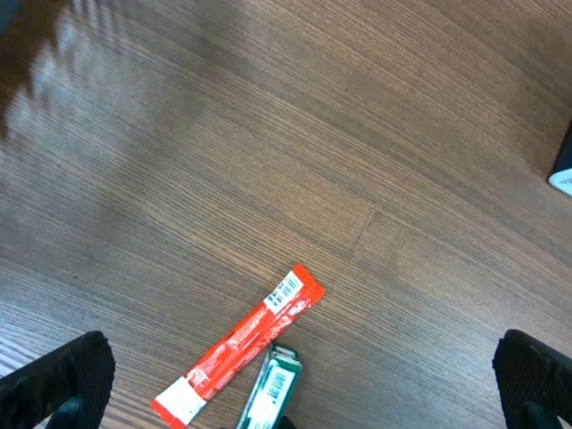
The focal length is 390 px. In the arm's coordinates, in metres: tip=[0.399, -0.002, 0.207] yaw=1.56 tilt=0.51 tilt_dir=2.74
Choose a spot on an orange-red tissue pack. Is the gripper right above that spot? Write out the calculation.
Orange-red tissue pack: at (298, 292)
Going straight down, the gripper lands at: (245, 260)
Offset right in the image: about 0.043 m
Offset up in the image: about -0.027 m
Image right, in the arm's axes = (cos(yaw), sin(yaw)) = (cos(1.56), sin(1.56)) = (0.011, 1.000)
Image up, in the arm's axes = (-sin(yaw), cos(yaw)) = (-1.000, 0.011)
Move = offset right * image right + offset up * image up = 0.043 * (0.011, 1.000) + (-0.027) * (-1.000, 0.011) = (0.027, 0.043) m
New position = tip + move = (0.399, -0.002) + (0.027, 0.043) = (0.426, 0.041) m
Length of the move = sqrt(0.027^2 + 0.043^2) = 0.051 m
Lined up (within 0.02 m)? 0.051 >= 0.02, so no
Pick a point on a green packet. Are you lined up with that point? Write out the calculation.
Green packet: at (283, 367)
Going straight down, the gripper lands at: (245, 260)
Offset right in the image: about 0.026 m
Offset up in the image: about -0.076 m
Image right, in the arm's axes = (cos(yaw), sin(yaw)) = (cos(1.56), sin(1.56)) = (0.011, 1.000)
Image up, in the arm's axes = (-sin(yaw), cos(yaw)) = (-1.000, 0.011)
Move = offset right * image right + offset up * image up = 0.026 * (0.011, 1.000) + (-0.076) * (-1.000, 0.011) = (0.076, 0.025) m
New position = tip + move = (0.399, -0.002) + (0.076, 0.025) = (0.475, 0.023) m
Length of the move = sqrt(0.076^2 + 0.025^2) = 0.080 m
Lined up (within 0.02 m)? 0.080 >= 0.02, so no
